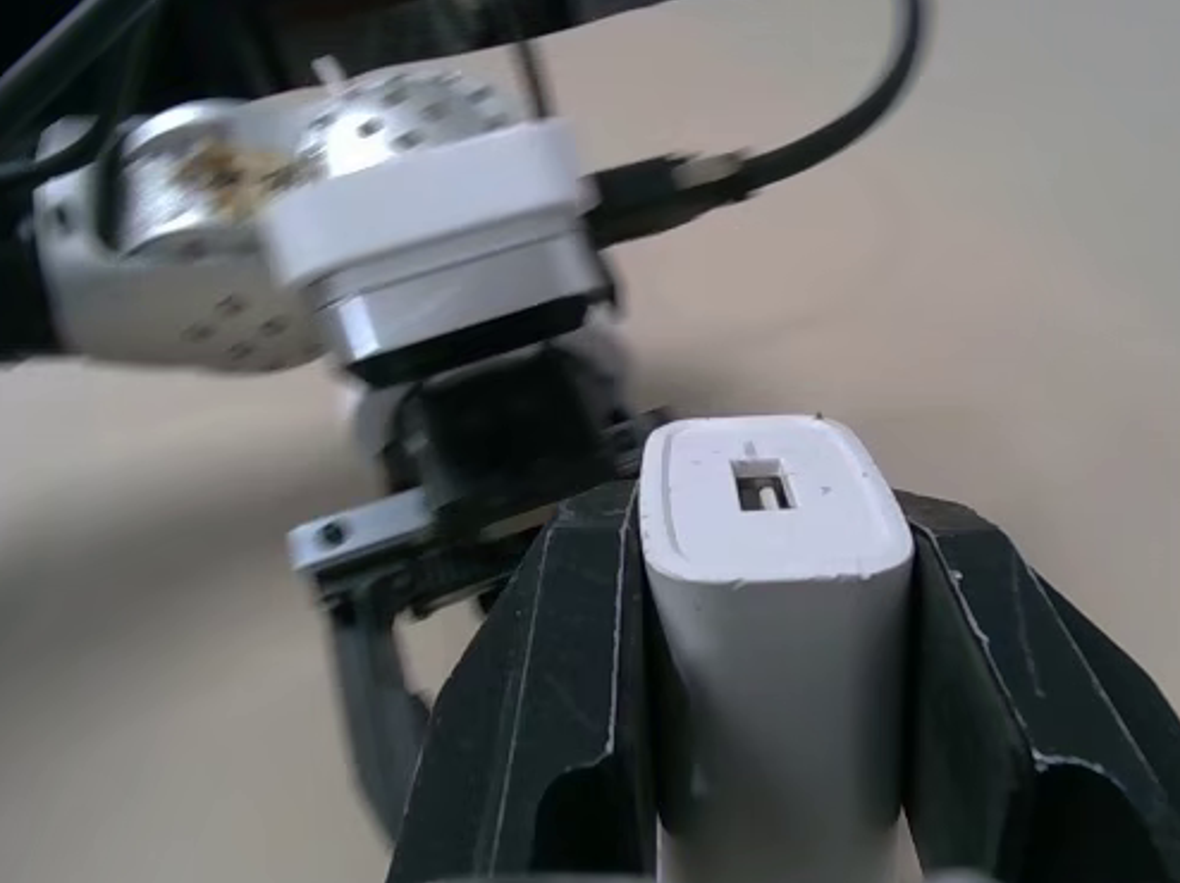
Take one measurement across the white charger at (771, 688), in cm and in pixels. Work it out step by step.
Actual size ≈ 1.8 cm
Edges: (684, 688), (901, 688)
Apparent size = 901 − 684 = 217 px
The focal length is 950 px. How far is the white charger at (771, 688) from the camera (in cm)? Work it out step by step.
Depth = focal length × actual size / apparent size = 950 × 1.8 / 217 = 7.9 cm
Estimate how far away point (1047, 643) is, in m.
0.066
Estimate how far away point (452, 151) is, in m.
0.150
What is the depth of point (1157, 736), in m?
0.062
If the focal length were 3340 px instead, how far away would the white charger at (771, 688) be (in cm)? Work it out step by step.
Depth = focal length × actual size / apparent size = 3340 × 1.8 / 217 = 27.7 cm
